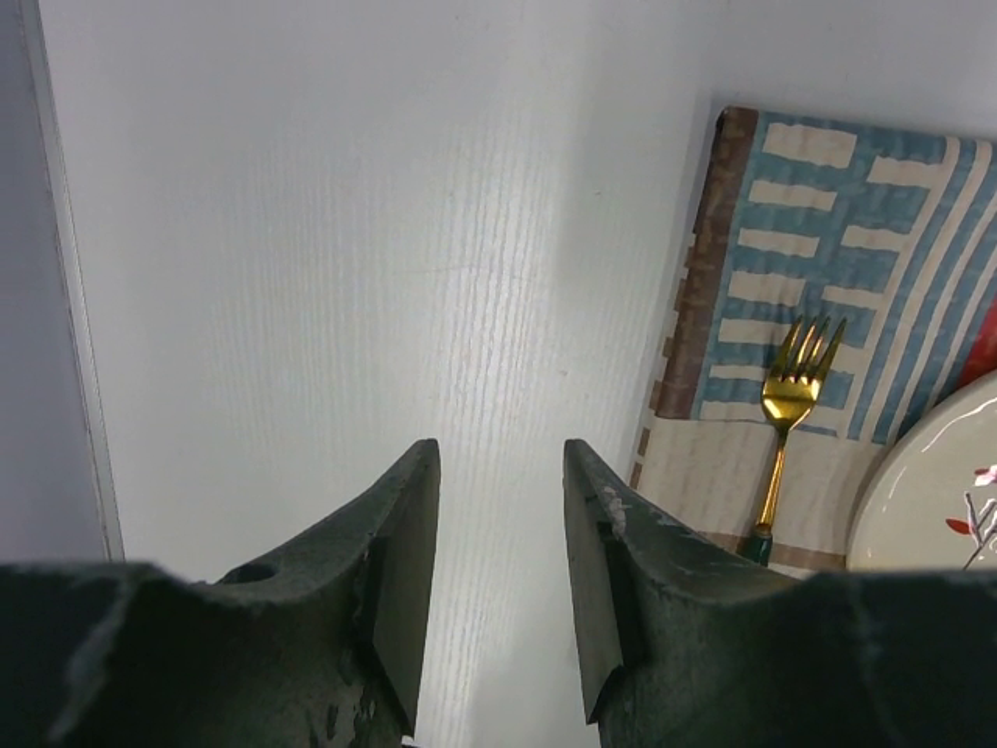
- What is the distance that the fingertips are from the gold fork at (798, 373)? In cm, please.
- I estimate 17.2 cm.
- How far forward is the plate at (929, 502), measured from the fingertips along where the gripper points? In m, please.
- It's 0.045 m.
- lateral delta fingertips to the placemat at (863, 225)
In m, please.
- 0.142 m to the right, roughly.
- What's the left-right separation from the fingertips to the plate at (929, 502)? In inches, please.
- 7.5 in to the right, roughly.
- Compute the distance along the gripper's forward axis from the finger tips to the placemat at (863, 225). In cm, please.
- Close to 11.3 cm.
